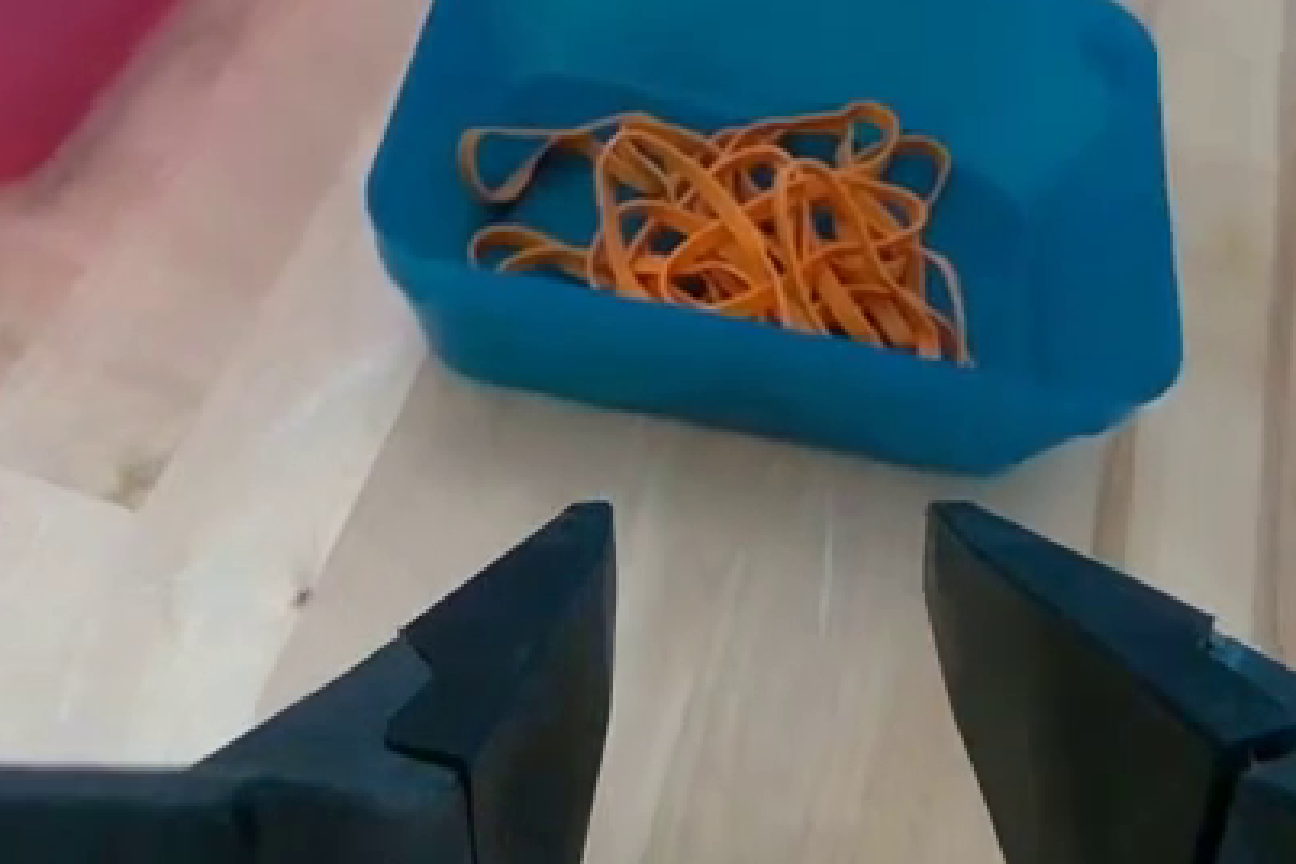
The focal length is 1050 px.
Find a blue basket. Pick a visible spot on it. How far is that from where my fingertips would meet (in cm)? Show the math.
Where the fingertips would meet: at (773, 568), depth ≈ 11.0 cm
Blue basket: at (649, 1), depth ≈ 29.9 cm
Ahead = object depth - fingertip depth = 29.9 - 11.0 = 18.9 cm
Right of the fingertips ≈ -1.8 cm
Down from the fingertips ≈ -12.9 cm
Straight-line distance = √(ahead² + right² + down²) = √(18.9² + (-1.8)² + (-12.9)²) = 23.0 cm
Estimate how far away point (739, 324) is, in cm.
22.0
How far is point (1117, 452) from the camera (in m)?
0.299
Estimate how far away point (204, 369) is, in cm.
26.9
